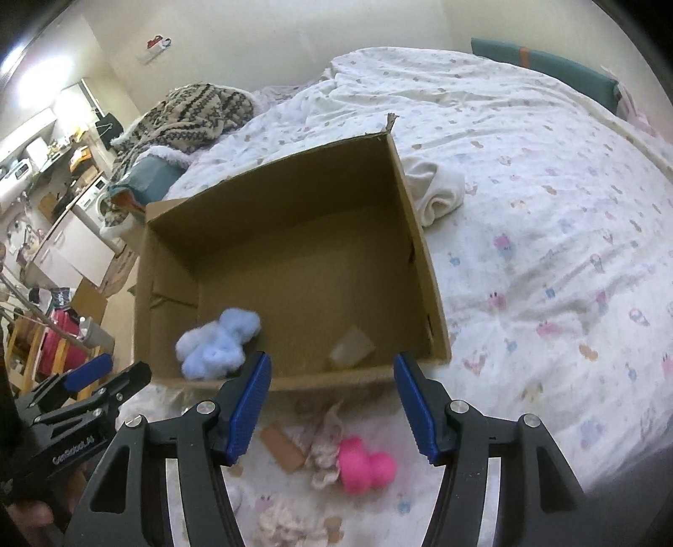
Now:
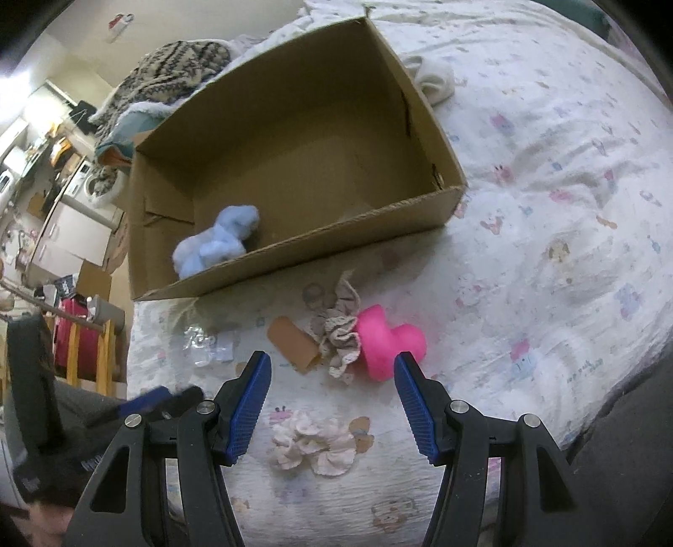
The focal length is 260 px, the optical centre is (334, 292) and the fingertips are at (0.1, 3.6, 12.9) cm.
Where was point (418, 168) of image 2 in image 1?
[415, 308]
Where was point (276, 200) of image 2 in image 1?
[279, 308]
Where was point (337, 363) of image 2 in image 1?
[319, 477]
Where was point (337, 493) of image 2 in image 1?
out of view
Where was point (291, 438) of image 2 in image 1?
[274, 527]
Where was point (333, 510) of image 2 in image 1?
out of view
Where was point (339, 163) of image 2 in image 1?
[341, 284]
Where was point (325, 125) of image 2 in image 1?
[333, 237]
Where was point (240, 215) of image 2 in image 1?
[243, 324]
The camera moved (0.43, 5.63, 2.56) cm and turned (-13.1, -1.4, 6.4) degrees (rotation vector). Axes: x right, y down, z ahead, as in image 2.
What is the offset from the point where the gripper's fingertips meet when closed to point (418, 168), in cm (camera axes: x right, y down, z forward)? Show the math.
Same point in image 1: (415, 308)
Lens distortion: too large to triangulate
Estimated depth ≈ 20.6 cm
Right of the camera ≈ 7.6 cm
Down from the camera ≈ -11.1 cm
From the fingertips = (right, down, depth) - fingertips = (7.6, -11.1, 20.6) - (0.1, 3.6, 12.9) = (7.5, -14.7, 7.7) cm
Between the fingers? no
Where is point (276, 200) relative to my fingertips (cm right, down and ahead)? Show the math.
Same point in image 1: (279, 308)
Lens distortion: too large to triangulate
Estimated depth ≈ 25.3 cm
Right of the camera ≈ -6.0 cm
Down from the camera ≈ -9.5 cm
From the fingertips = (right, down, depth) - fingertips = (-6.0, -9.5, 25.3) - (0.1, 3.6, 12.9) = (-6.1, -13.1, 12.4) cm
Between the fingers? no
